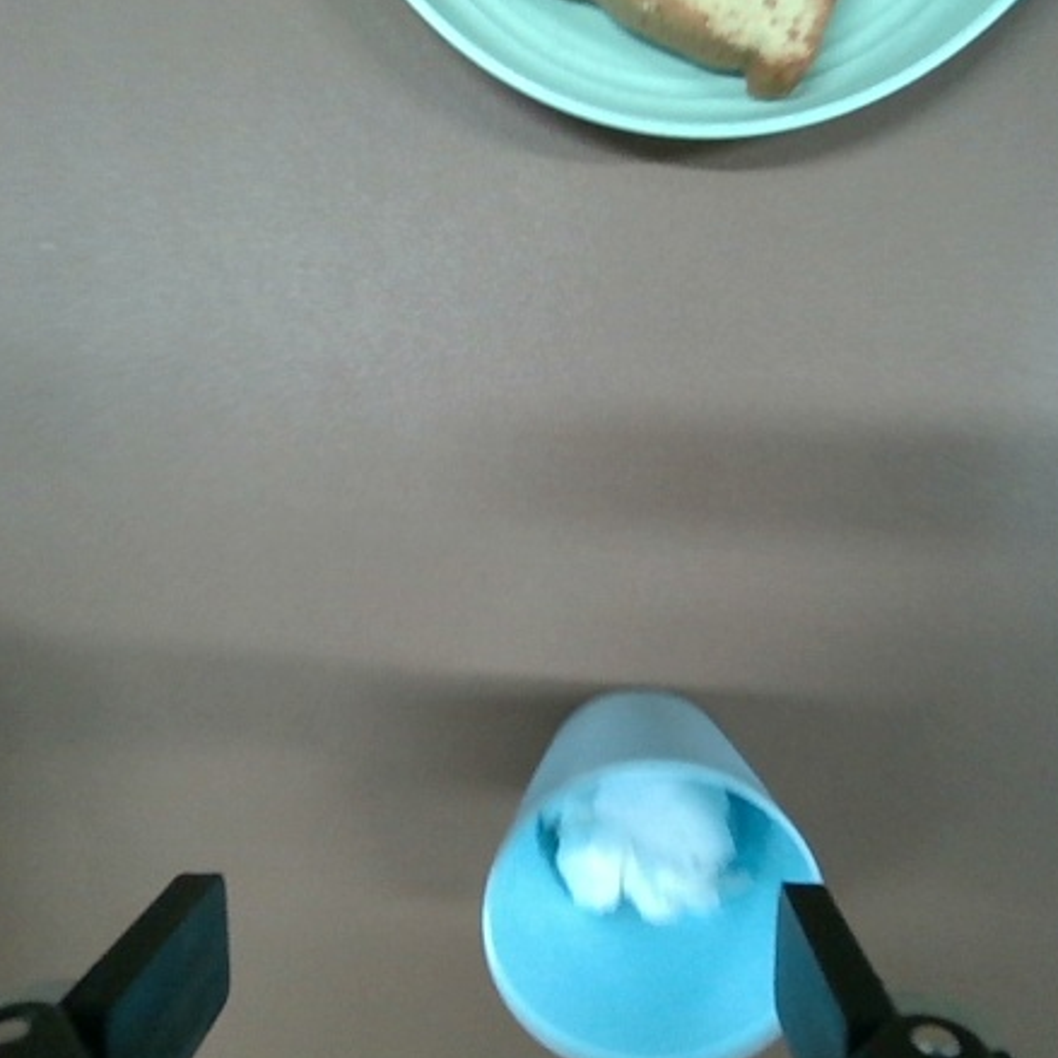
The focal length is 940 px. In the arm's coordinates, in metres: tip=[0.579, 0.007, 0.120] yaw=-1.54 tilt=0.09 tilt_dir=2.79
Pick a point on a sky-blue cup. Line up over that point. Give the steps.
Sky-blue cup: pixel (637, 1001)
Where the gripper would land: (527, 794)
Offset right in the picture: about 0.026 m
Offset up in the picture: about -0.057 m
Picture right, in the arm's axes = (cos(yaw), sin(yaw)) = (cos(-1.54), sin(-1.54)) = (0.031, -1.000)
Picture up, in the arm's axes = (-sin(yaw), cos(yaw)) = (1.000, 0.031)
Move = offset right * picture right + offset up * picture up = 0.026 * (0.031, -1.000) + (-0.057) * (1.000, 0.031) = (-0.056, -0.028) m
New position = tip + move = (0.579, 0.007) + (-0.056, -0.028) = (0.523, -0.021) m
Distance to move = sqrt((-0.056)^2 + (-0.028)^2) = 0.063 m
Lined up before the move (within 0.02 m)? 0.063 >= 0.02, so no
